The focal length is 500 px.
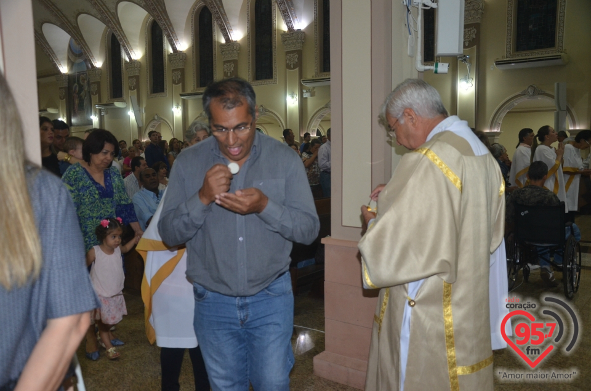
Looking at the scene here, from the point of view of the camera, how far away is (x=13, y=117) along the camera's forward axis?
2.98ft

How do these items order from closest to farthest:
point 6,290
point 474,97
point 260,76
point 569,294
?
1. point 6,290
2. point 569,294
3. point 474,97
4. point 260,76

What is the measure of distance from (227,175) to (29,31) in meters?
0.69

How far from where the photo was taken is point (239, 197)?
1626 mm

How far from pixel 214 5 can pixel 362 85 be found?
566 inches

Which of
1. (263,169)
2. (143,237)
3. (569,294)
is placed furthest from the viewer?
(569,294)

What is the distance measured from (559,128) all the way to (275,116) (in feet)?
27.5

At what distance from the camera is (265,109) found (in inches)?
640

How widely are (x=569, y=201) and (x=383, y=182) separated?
17.5 feet

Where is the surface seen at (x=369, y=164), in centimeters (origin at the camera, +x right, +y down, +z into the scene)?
(45, -19, 304)

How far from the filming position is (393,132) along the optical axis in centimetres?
224

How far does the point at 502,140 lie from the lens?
63.9 feet

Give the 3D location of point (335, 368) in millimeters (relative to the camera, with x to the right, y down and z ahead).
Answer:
(262, 1143, 3285)

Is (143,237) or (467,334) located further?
(143,237)

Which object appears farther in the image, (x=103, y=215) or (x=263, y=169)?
(x=103, y=215)

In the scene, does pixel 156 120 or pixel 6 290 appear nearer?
pixel 6 290

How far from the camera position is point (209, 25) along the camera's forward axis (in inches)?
680

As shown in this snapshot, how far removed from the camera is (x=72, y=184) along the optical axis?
3.56 m

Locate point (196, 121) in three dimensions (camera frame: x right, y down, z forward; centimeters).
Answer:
(-59, -44, 295)

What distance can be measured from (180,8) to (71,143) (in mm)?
14421

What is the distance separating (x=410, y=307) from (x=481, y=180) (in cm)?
59

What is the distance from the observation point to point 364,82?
301 centimetres

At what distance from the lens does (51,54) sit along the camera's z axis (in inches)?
862
